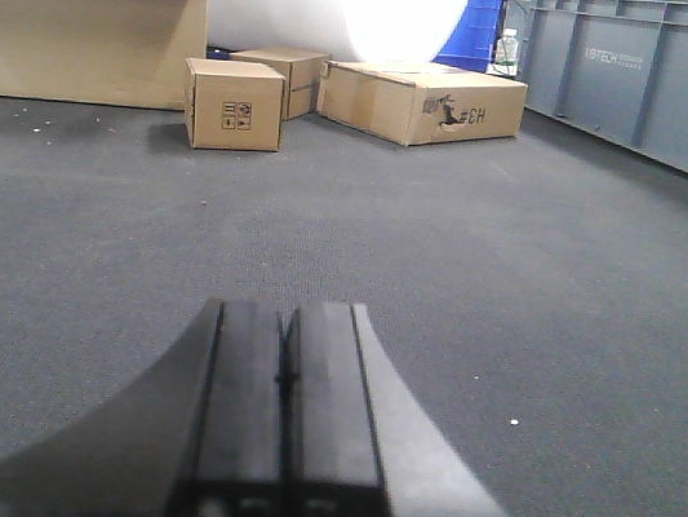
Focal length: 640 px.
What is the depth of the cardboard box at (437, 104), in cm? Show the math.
Physical size ≈ 31.5 cm
Edges: (319, 103), (523, 106)
Size in pixels = √((523 - 319)² + (106 - 103)²) = 204 px
Depth = focal length · physical size / size in pixels = 640 · 31.5 / 204 = 98.8 cm
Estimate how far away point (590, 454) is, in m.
0.325
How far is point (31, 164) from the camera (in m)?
0.681
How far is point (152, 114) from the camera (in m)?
0.946
